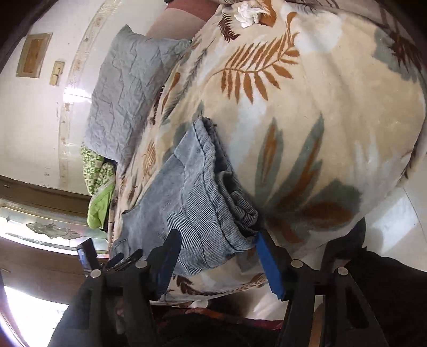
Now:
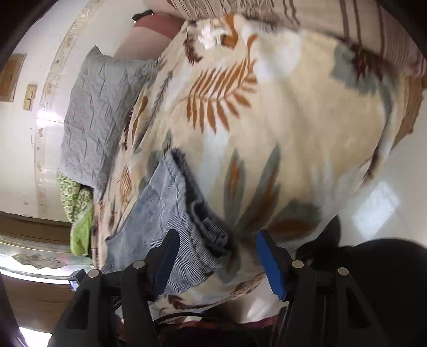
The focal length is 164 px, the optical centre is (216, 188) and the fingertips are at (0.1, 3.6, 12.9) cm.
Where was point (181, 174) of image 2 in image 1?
[210, 142]
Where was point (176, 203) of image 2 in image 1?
[203, 171]
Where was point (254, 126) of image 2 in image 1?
[295, 97]
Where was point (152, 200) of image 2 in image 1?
[175, 170]
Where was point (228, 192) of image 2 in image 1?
[262, 165]
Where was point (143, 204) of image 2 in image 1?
[165, 175]
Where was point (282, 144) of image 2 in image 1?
[325, 116]
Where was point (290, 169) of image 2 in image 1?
[333, 144]
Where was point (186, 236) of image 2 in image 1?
[211, 209]
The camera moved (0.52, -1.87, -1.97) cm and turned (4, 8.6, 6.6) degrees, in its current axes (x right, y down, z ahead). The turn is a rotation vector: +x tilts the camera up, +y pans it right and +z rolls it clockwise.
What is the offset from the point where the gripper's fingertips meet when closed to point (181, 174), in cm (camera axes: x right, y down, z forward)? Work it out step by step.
Same point in image 1: (210, 142)
Lens distortion: too large to triangulate
Depth by eye ~ 18.1 cm
Right of the camera = (x - centre x) * depth / focal length = (181 - 216) * 18.1 / 164 = -3.9 cm
Down from the camera = (y - centre y) * depth / focal length = (174 - 188) * 18.1 / 164 = -1.5 cm
From the fingertips = (right, down, depth) - fingertips = (-3.9, -1.5, 18.1) - (0.1, 3.6, 12.9) = (-4.0, -5.1, 5.2) cm
Between the fingers? no
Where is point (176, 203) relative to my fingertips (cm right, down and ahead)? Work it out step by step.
Same point in image 1: (203, 171)
Lens distortion: small
Without the rotation = (203, 171) rotated by (-4, -8.6, -6.6) degrees = (177, 185)
Parallax in y = 185 - 203 = -18 px
Pixels from centre = 185 - 188 = -3 px
Depth = (focal length * move down - pixels from centre * move ahead) / parallax = (164 * (-1.87) - (-3) * (-1.97)) / (-18) = (-306.68 - 5.91) / (-18) = -312.59 / (-18) = 17.4 cm
Right of the camera = (x - centre x) * depth / focal length = (176 - 216) * 17.4 / 164 = -4.2 cm
Down from the camera = (y - centre y) * depth / focal length = (203 - 188) * 17.4 / 164 = 1.6 cm
From the fingertips = (right, down, depth) - fingertips = (-4.2, 1.6, 17.4) - (0.1, 3.6, 12.9) = (-4.3, -2.0, 4.5) cm
Between the fingers? no
